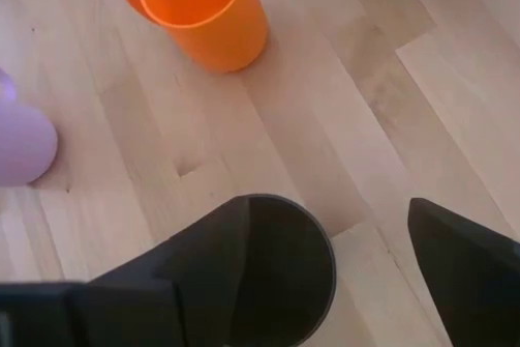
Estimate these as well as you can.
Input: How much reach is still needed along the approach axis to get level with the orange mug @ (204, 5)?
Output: It's 9.6 inches.
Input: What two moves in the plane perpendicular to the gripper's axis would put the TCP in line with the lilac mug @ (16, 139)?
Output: Move 10.3 inches left and 1.1 inches down.
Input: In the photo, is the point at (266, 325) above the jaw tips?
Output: No.
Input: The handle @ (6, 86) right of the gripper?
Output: no
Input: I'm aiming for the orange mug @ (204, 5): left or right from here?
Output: Confirmed: left.
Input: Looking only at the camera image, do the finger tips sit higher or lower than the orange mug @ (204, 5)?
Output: In the camera image, the finger tips appear lower than the orange mug @ (204, 5).
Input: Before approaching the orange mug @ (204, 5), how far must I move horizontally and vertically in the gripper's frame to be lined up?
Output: Move 4.1 inches left and 3.2 inches up.
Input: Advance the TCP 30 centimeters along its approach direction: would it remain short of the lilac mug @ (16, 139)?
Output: no
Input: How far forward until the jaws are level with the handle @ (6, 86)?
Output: That'd be 9.2 inches.
